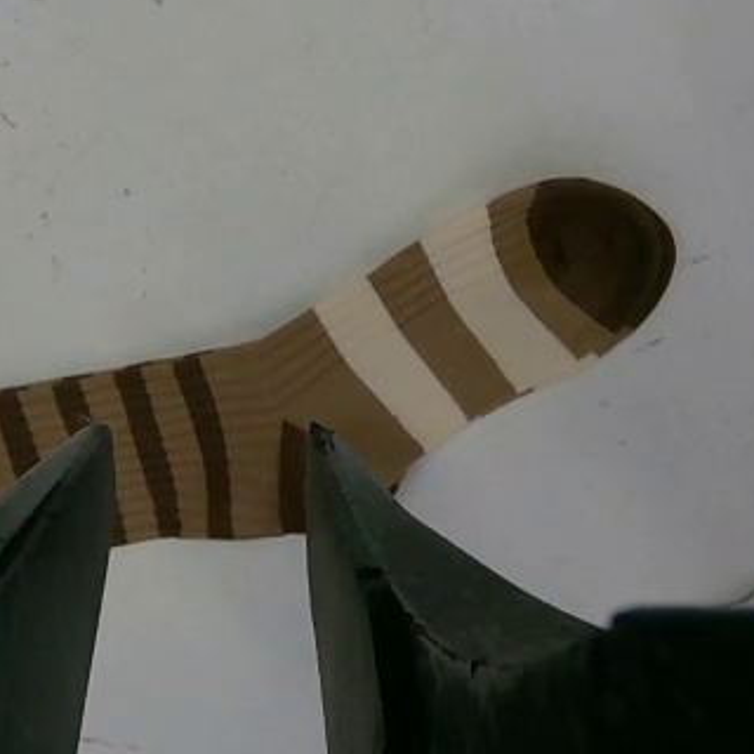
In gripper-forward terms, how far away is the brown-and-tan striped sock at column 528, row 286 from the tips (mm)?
In the pointing direction, the distance still to close between the jaws and the brown-and-tan striped sock at column 528, row 286 is 151 mm.
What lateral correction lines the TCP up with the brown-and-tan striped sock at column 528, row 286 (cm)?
The horizontal offset in the image from the tool tip to the brown-and-tan striped sock at column 528, row 286 is 11.0 cm right.
